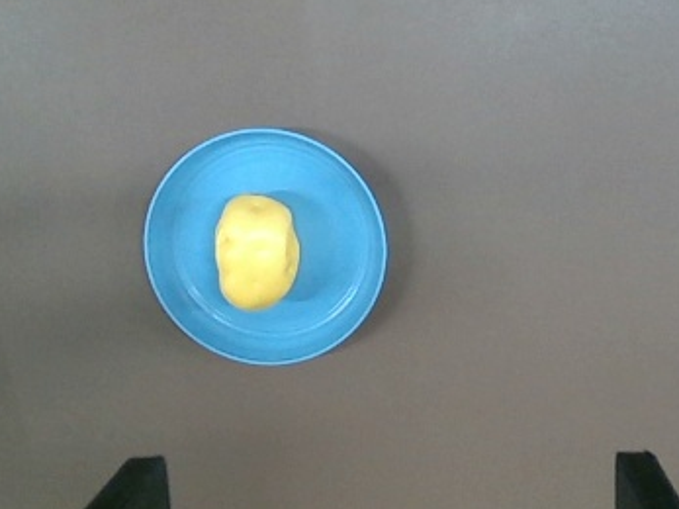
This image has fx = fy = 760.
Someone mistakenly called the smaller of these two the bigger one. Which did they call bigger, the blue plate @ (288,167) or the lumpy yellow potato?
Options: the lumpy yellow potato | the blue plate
the lumpy yellow potato
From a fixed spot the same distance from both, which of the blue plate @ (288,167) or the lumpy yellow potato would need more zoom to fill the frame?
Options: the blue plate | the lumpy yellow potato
the lumpy yellow potato
